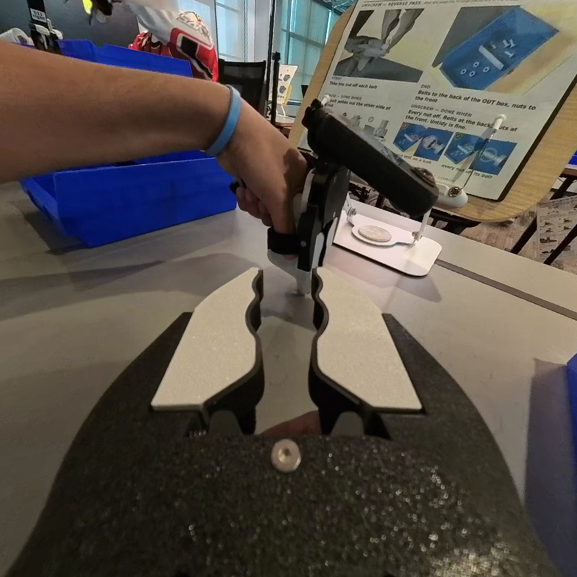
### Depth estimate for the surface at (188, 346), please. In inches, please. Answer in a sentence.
The range from the camera to the surface at (188, 346) is 3.1 inches.

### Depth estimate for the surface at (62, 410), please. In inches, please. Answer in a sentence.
The range from the camera to the surface at (62, 410) is 7.0 inches.

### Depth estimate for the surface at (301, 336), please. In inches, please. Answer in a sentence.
The range from the camera to the surface at (301, 336) is 10.1 inches.

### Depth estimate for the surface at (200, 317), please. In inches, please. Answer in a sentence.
The range from the camera to the surface at (200, 317) is 3.6 inches.

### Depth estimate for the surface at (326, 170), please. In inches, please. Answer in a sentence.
The range from the camera to the surface at (326, 170) is 8.1 inches.

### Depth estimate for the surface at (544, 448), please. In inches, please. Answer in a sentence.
The range from the camera to the surface at (544, 448) is 7.6 inches.

